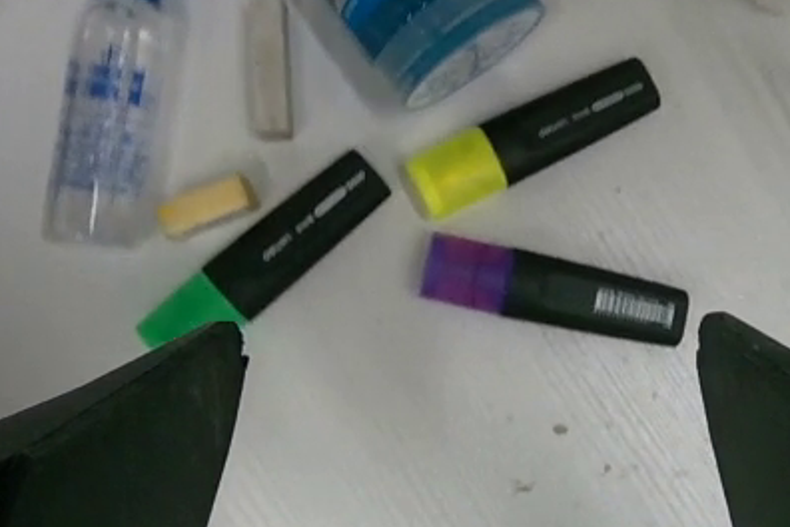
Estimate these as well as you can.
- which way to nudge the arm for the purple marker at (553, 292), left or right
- Right.
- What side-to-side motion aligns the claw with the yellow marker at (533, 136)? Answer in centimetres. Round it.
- 2cm right, more or less.
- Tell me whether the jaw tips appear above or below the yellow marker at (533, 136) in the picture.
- In the picture, the jaw tips are below the yellow marker at (533, 136).
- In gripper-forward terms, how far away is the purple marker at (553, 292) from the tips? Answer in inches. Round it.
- About 4in, forward only.
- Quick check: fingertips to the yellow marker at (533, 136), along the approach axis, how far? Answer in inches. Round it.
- Roughly 6in.
